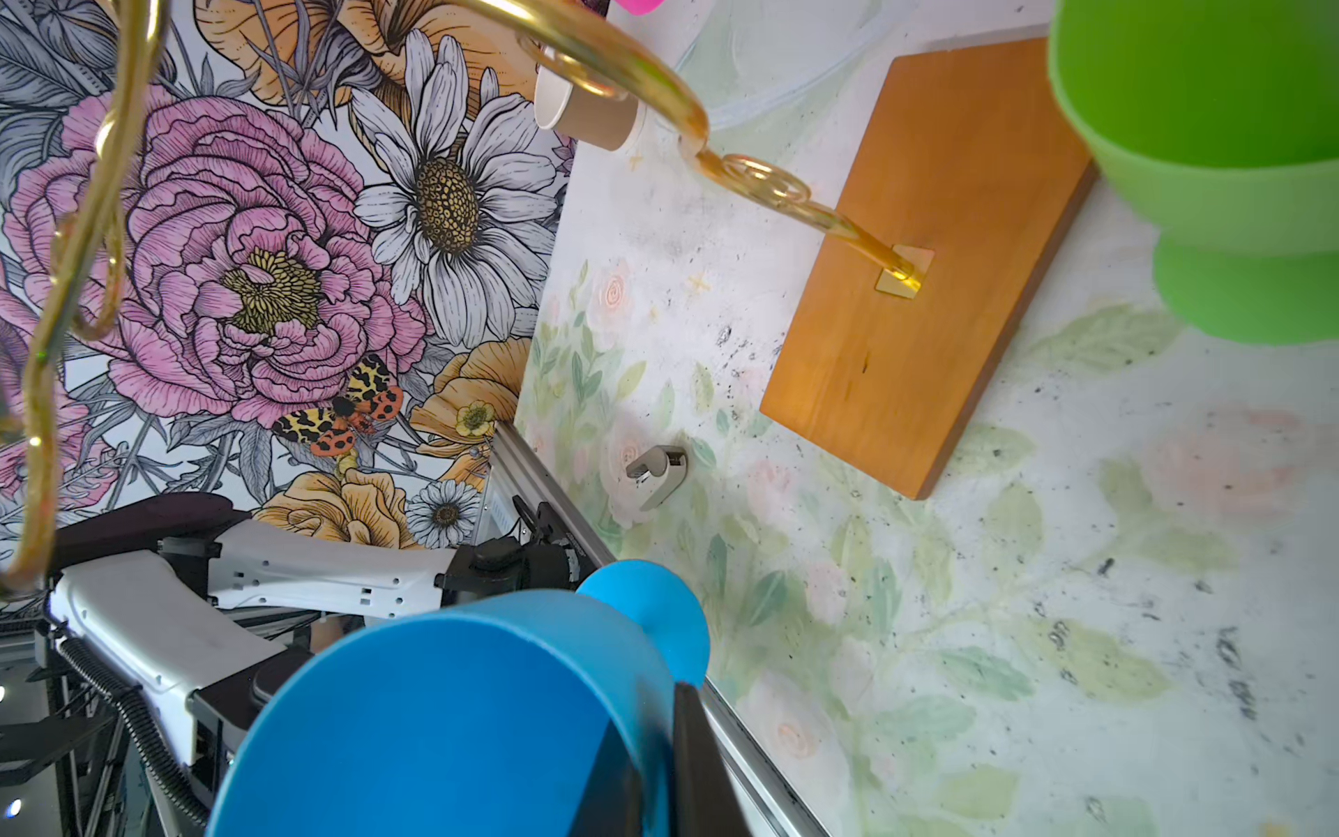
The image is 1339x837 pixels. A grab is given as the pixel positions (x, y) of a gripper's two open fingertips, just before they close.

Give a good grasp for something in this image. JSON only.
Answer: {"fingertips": [[644, 442], [682, 504]]}

